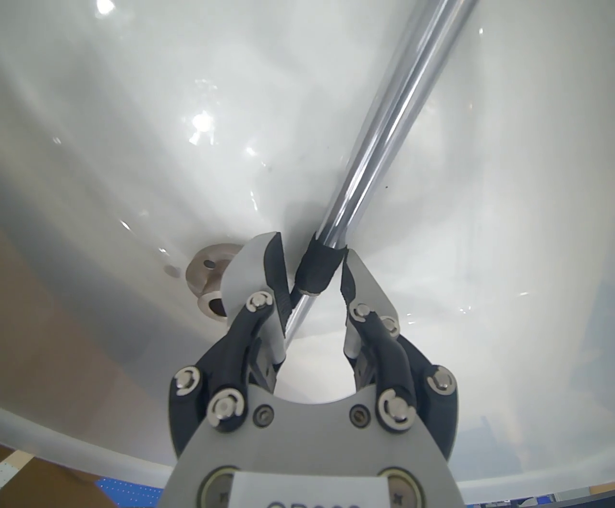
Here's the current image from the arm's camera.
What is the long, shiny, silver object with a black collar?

It is a metal rod or tube with a thinner section extending from its black collar.

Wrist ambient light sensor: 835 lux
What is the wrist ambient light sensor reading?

The wrist ambient light sensor reads 835 lux.

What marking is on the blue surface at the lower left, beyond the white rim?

Small, light-coloured dots

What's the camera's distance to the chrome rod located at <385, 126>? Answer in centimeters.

Somewhere near 8.8 cm.

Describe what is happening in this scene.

A two-fingered robot gripper is reaching into a glossy white basin, with its fingers on either side of a long shiny object. A small rounded metal piece with holes sits to the left of the gripper. Bits of brown and blue show beyond the basin's rim at the bottom of the view.

